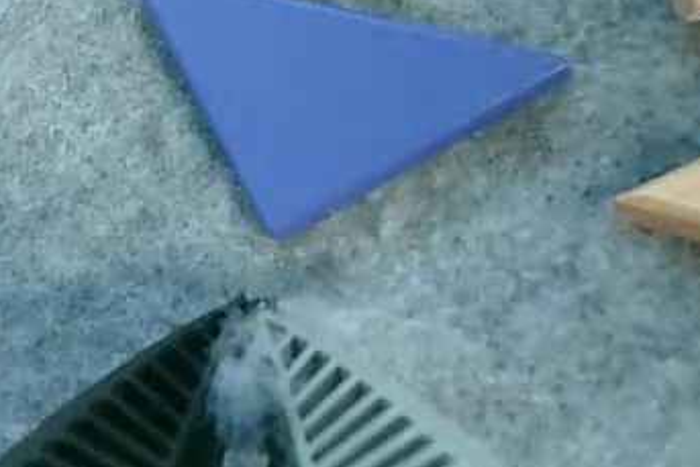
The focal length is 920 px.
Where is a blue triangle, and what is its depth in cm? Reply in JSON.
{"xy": [337, 96], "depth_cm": 12.7}
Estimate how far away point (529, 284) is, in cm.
12.8
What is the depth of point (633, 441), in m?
0.123
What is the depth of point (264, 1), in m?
0.129
